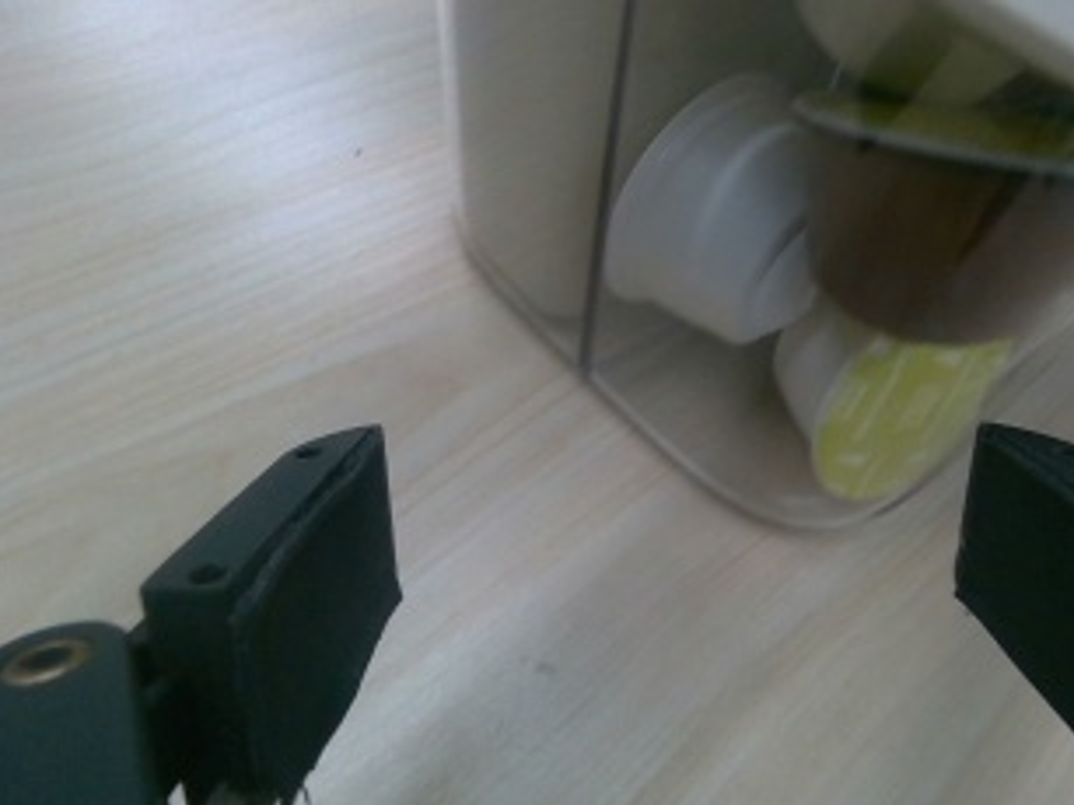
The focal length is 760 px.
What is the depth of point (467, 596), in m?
0.153
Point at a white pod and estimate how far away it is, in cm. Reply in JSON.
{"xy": [718, 229], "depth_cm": 13.8}
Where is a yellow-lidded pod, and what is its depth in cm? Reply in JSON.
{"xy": [890, 372], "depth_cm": 14.8}
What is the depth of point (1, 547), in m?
0.147
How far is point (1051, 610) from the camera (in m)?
0.078
